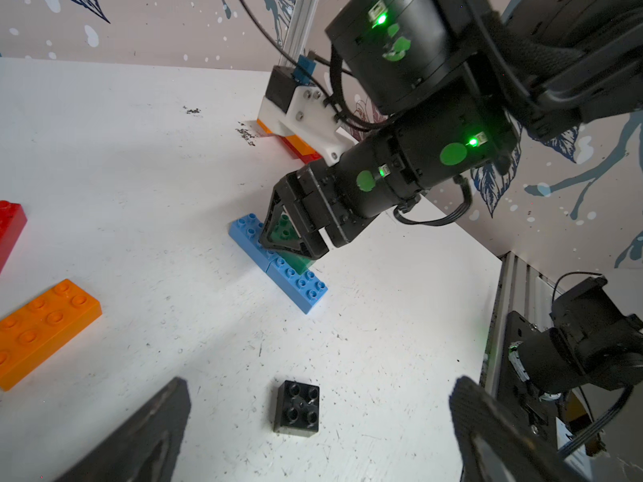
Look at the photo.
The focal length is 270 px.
Is the black square brick @ (x=297, y=409) left or right of the gripper, and by how much?
left: 1.6 centimetres
